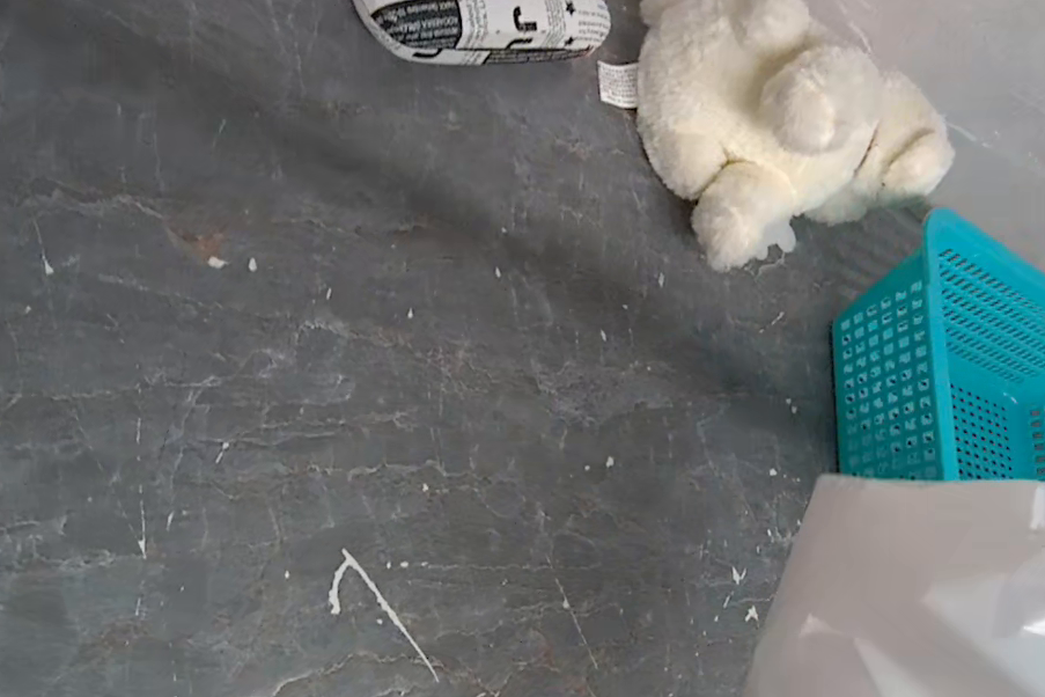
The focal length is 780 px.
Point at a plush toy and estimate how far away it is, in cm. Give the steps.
Pixel: (782, 132)
Opposite edges: (645, 145), (870, 56)
Size in pixels = √((870 − 645)² + (145 − 56)²) = 242 px
Physical size ≈ 13.6 cm
Distance = focal length × physical size / size in pixels = 780 × 13.6 / 242 = 43.8 cm
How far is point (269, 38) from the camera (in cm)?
36.1
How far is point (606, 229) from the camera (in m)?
0.469
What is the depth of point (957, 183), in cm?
70.9
